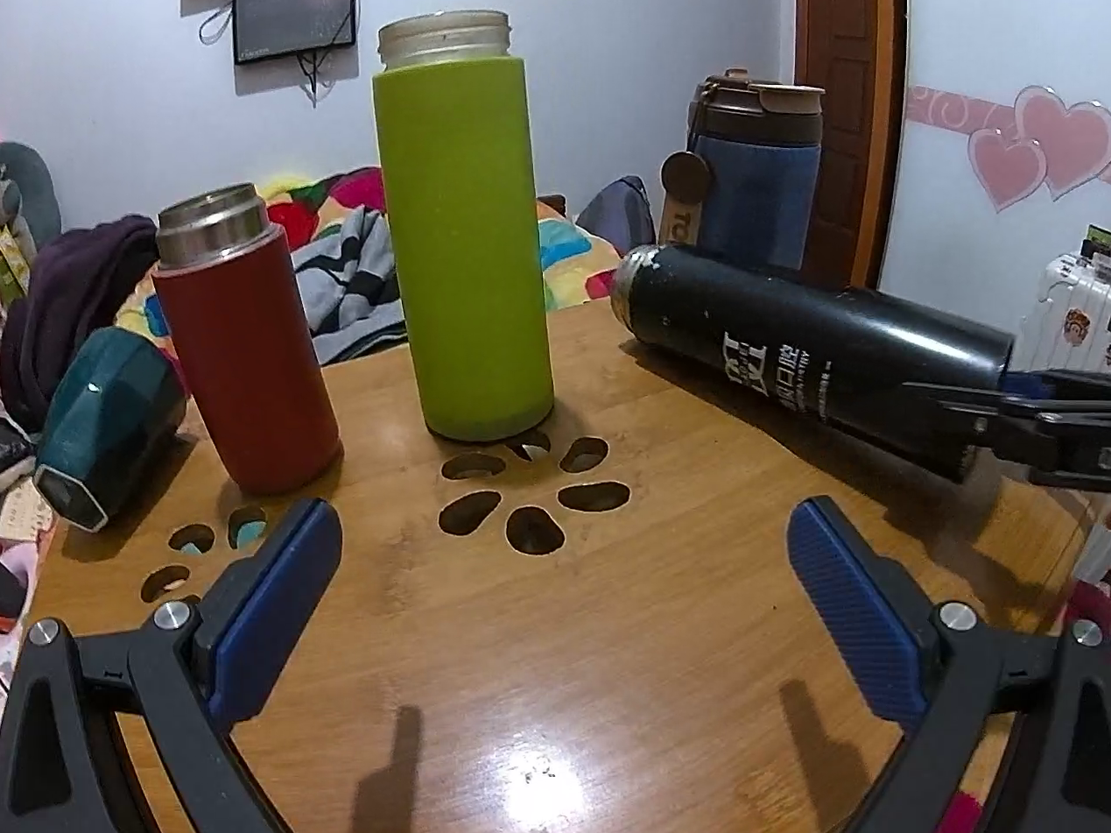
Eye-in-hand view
estimated width of the green bottle = 59 mm
the green bottle camera distance = 172 mm
